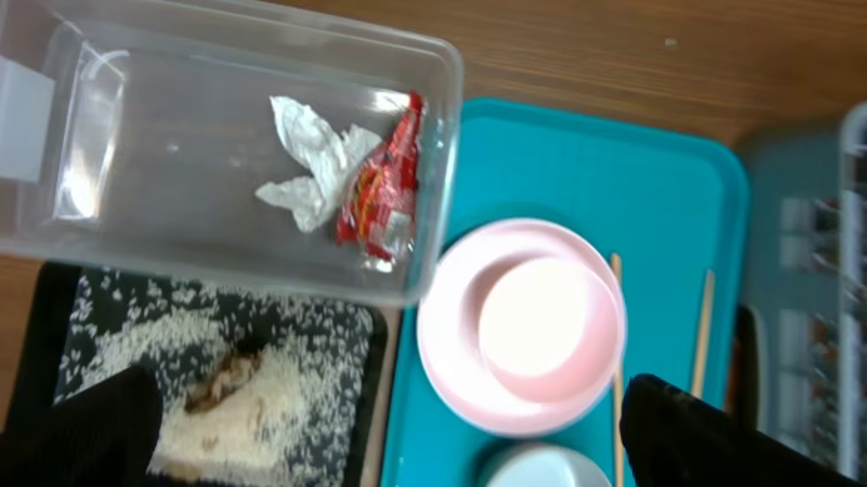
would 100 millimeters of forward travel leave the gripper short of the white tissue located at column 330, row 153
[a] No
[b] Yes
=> [b]
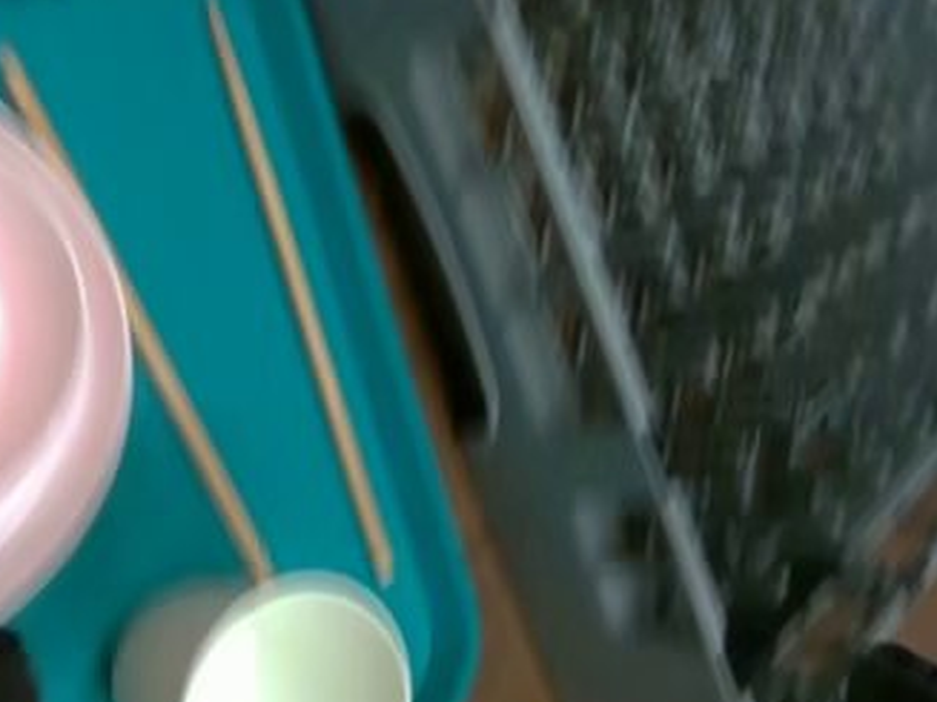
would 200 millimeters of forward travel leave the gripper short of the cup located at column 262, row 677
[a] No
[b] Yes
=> [a]
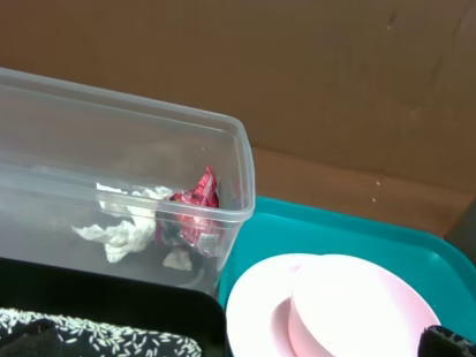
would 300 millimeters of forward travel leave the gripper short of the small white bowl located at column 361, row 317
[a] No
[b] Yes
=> [a]
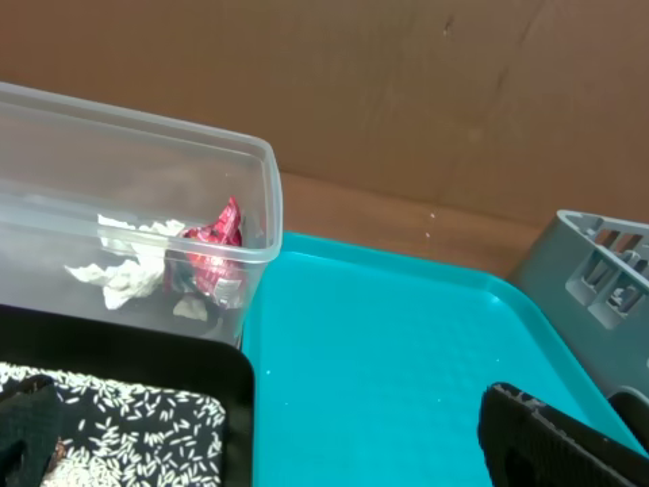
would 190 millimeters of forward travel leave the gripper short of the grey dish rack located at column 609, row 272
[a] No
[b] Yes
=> [b]
